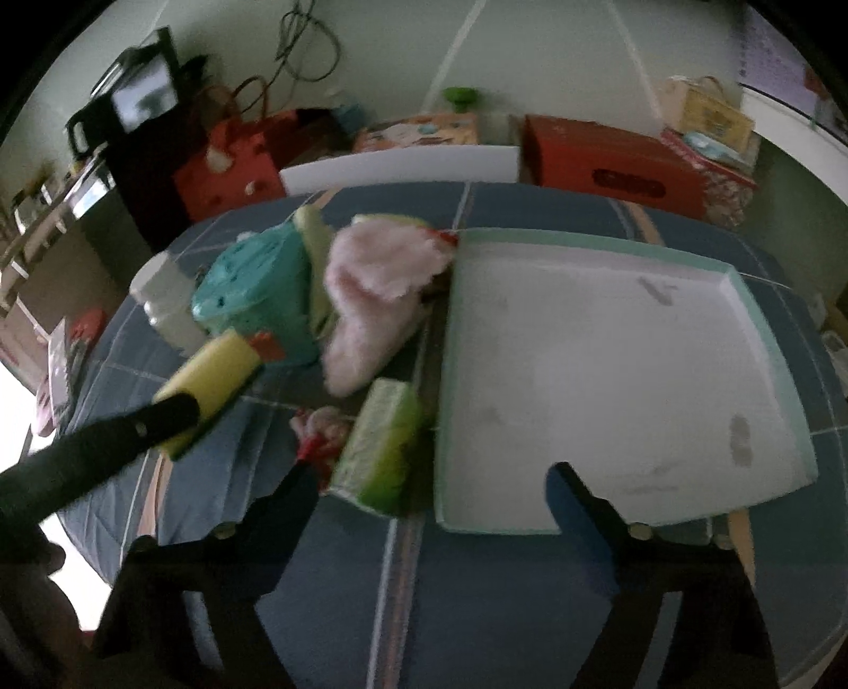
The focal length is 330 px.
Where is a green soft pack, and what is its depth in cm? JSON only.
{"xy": [381, 450], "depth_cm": 14.4}
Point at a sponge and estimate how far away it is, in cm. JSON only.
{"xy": [212, 382], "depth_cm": 13.1}
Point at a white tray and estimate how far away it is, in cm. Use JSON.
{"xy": [610, 371], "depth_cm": 19.9}
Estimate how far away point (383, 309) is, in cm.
18.4
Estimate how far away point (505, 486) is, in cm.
16.8
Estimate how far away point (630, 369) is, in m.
0.198
